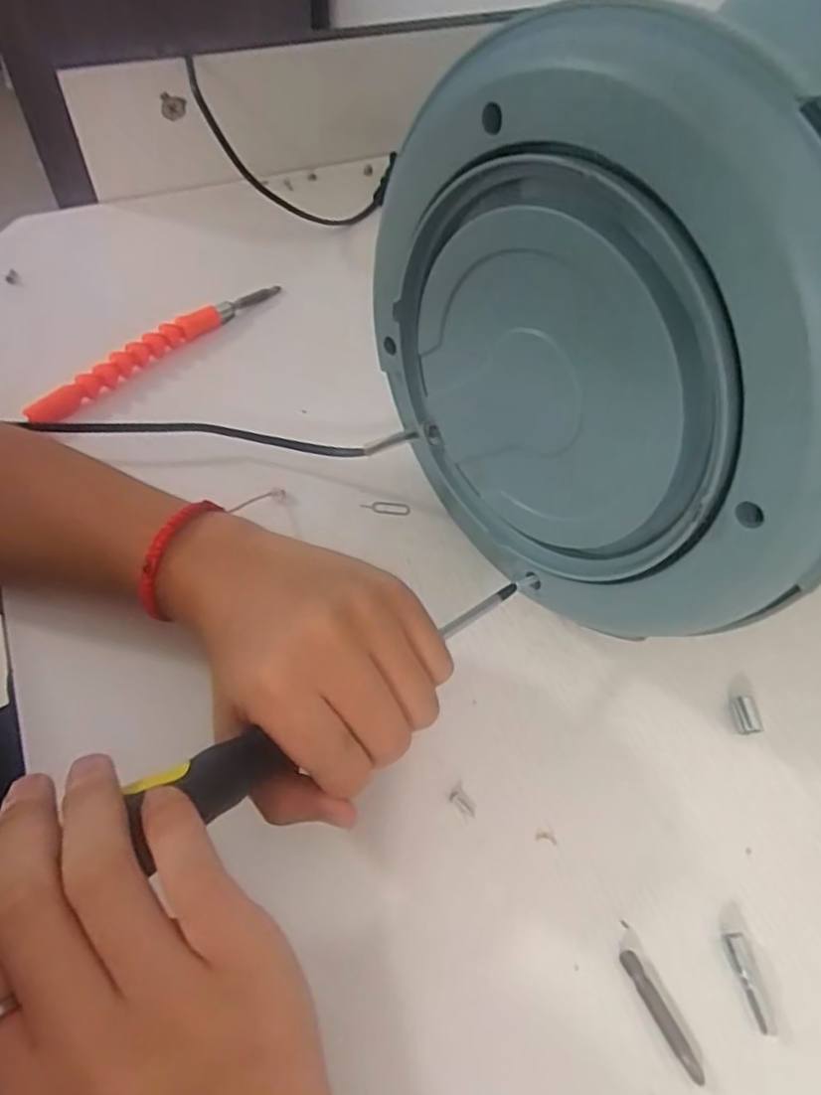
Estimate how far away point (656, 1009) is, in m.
0.275
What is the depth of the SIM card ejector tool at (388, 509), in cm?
40.8
